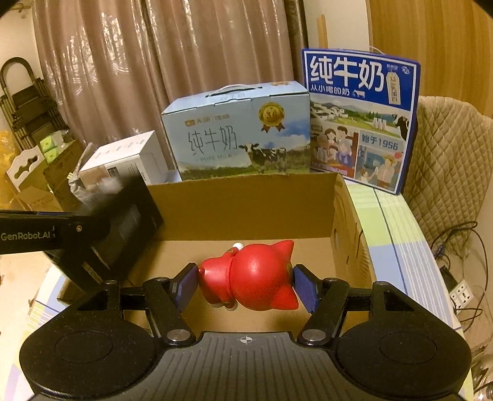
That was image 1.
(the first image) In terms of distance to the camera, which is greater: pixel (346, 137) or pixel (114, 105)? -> pixel (114, 105)
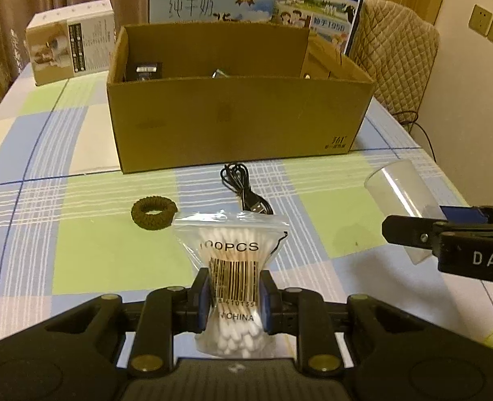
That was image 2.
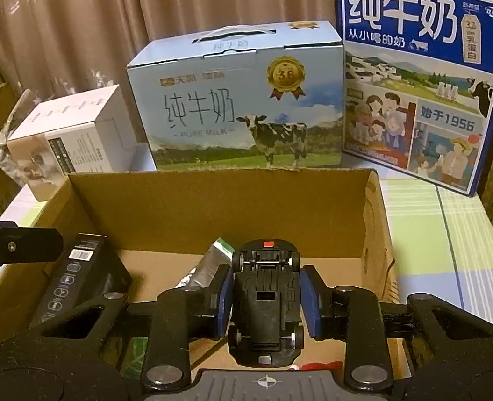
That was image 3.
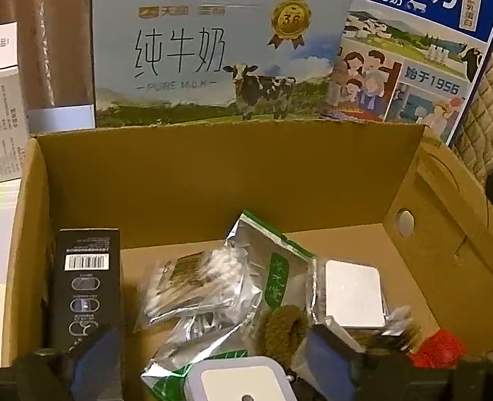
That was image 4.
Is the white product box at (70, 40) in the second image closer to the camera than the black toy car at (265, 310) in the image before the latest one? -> No
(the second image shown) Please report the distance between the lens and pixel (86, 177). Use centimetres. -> 34.8
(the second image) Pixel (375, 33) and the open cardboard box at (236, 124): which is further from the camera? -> pixel (375, 33)
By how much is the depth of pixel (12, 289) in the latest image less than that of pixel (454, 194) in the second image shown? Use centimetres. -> 25.3
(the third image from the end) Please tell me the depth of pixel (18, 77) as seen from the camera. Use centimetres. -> 50.1
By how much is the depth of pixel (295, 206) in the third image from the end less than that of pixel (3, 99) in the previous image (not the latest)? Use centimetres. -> 69.6
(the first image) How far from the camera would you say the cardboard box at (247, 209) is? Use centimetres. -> 34.6
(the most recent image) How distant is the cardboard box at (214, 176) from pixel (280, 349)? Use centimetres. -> 14.3
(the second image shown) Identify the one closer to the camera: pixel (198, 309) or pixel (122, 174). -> pixel (198, 309)
